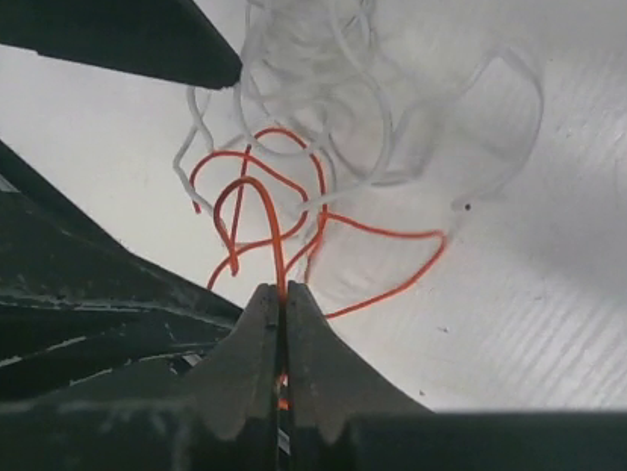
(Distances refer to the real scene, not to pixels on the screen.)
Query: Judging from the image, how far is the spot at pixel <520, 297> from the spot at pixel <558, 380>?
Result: 3.1 centimeters
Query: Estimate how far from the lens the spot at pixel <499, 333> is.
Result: 21.7 centimeters
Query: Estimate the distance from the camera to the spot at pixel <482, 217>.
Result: 21.5 centimeters
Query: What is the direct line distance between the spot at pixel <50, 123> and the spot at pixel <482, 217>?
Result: 25.8 centimeters
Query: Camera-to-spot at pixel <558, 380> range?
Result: 20.9 centimeters
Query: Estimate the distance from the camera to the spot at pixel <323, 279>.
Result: 25.5 centimeters
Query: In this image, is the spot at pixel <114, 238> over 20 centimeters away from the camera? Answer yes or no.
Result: yes
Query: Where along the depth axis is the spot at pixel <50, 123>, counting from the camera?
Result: 34.2 centimeters
